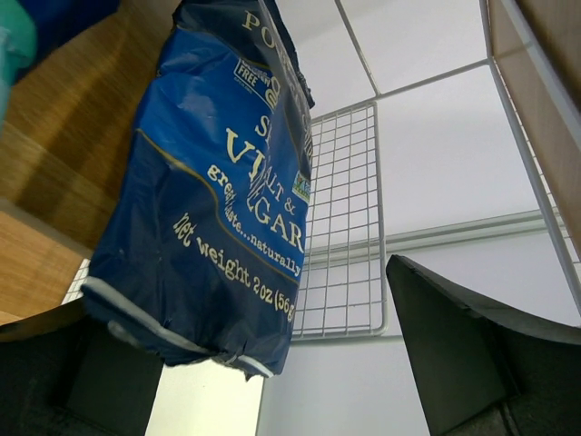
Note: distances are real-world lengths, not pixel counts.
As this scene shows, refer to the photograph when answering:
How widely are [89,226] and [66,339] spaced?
0.061m

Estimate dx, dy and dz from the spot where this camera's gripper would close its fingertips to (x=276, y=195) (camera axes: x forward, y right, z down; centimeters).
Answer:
(0.0, -0.5, -3.0)

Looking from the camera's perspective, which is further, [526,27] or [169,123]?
[526,27]

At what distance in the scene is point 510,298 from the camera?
1.832ft

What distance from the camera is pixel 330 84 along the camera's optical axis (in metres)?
0.436

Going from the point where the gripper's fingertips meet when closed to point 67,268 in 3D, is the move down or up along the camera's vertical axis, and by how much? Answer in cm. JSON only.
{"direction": "down", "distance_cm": 2.7}

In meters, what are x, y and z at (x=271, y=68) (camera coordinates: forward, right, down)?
(0.149, -0.008, -0.065)

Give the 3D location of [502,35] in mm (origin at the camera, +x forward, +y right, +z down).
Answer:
(197, 119, -104)

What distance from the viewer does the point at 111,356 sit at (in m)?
0.090

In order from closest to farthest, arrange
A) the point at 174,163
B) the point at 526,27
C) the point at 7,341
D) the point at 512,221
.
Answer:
the point at 7,341 → the point at 174,163 → the point at 526,27 → the point at 512,221

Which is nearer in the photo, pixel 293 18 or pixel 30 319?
pixel 30 319

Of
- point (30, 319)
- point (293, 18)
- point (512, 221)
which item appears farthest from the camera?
point (512, 221)

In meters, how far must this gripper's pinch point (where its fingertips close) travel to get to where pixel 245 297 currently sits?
0.031

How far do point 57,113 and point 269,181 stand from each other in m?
0.079

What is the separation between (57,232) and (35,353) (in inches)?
2.49

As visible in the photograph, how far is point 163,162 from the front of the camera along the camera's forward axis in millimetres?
101

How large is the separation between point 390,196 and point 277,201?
484mm

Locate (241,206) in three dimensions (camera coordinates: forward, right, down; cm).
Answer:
(12.6, -1.8, -0.5)

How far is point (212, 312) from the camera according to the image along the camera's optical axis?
10.7cm

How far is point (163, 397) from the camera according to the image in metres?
0.427

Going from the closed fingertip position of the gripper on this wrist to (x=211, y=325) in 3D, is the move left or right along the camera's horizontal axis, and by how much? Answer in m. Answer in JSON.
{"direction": "left", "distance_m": 0.022}

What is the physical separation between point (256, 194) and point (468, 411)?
9.5 cm

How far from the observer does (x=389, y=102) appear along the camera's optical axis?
446 millimetres

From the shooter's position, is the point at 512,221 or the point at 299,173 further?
the point at 512,221

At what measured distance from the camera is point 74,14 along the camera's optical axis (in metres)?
0.088

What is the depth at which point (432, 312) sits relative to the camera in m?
0.108

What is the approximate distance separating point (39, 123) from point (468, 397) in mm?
150
